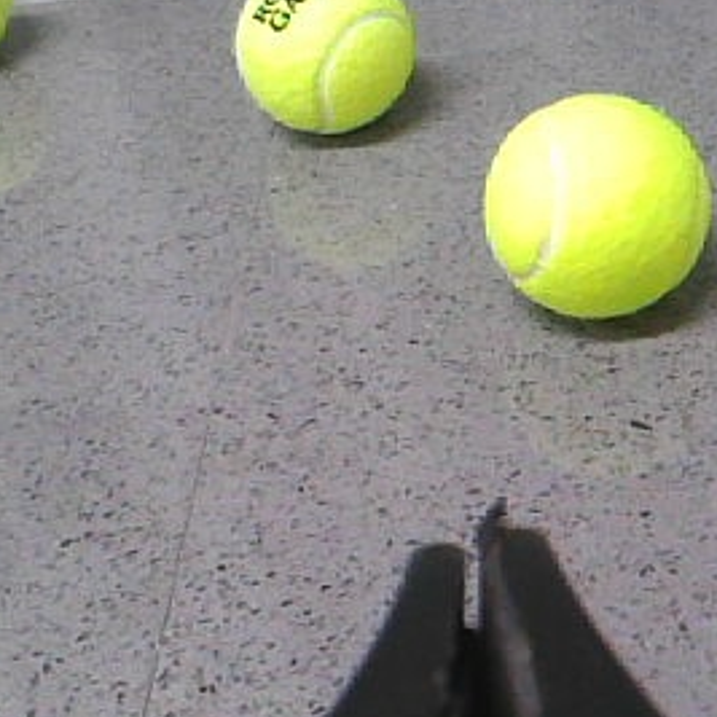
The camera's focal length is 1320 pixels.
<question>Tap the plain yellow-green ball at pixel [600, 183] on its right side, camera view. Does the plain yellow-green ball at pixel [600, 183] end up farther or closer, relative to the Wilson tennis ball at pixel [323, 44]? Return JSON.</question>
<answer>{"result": "closer"}</answer>
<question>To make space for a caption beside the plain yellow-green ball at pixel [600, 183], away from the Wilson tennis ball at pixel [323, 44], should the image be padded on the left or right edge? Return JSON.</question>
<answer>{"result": "right"}</answer>
